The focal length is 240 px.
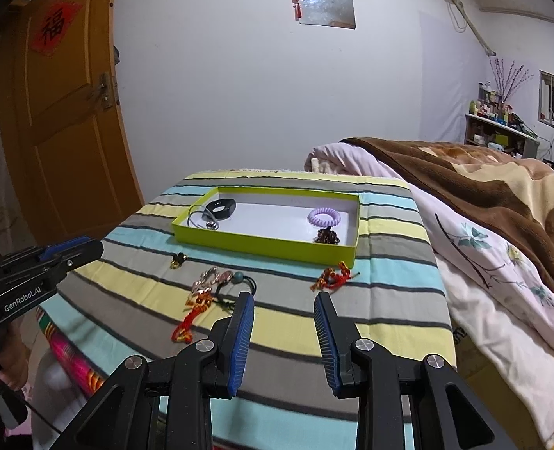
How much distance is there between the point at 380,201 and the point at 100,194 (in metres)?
1.30

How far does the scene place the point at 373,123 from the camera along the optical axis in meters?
1.51

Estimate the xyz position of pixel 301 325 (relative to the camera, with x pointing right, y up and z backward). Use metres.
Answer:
(0.025, -0.101, -0.227)

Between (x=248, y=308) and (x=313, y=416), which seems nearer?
(x=248, y=308)

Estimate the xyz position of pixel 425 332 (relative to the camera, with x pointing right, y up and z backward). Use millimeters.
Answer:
(151, -108, -192)

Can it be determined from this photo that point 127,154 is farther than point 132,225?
Yes

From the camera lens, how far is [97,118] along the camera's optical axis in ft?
2.72

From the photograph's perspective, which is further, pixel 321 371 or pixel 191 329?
pixel 191 329

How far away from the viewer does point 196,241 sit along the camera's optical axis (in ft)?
1.16

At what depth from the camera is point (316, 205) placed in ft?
1.39

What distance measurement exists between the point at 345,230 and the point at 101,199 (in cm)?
127.1

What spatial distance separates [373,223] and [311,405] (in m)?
0.29

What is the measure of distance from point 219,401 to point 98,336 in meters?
0.18

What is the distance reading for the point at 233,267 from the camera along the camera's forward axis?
0.31 metres

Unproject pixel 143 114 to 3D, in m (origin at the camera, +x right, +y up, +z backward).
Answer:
(-0.801, 0.677, -1.180)

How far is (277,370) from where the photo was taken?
18.4 cm

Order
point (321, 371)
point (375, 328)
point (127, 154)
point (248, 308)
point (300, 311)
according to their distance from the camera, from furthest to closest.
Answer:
point (127, 154) → point (300, 311) → point (375, 328) → point (321, 371) → point (248, 308)

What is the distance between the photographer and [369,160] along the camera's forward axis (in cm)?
68.0

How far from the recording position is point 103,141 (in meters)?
0.90

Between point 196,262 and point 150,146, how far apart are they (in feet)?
4.24

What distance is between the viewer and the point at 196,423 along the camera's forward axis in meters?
0.04

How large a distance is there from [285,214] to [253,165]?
1157 mm

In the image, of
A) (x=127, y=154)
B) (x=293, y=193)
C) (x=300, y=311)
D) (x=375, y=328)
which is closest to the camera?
(x=375, y=328)
